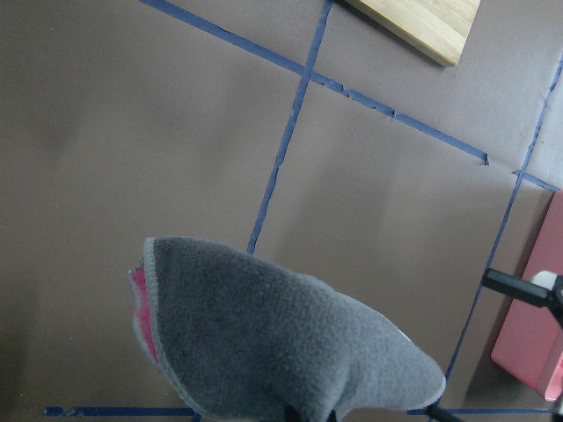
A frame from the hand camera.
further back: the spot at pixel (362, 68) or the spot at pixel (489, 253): The spot at pixel (489, 253)
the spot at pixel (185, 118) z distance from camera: 391 mm
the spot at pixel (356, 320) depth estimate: 154 mm
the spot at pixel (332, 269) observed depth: 504 mm
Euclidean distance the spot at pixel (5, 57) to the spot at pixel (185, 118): 148 mm
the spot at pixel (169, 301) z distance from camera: 150 mm
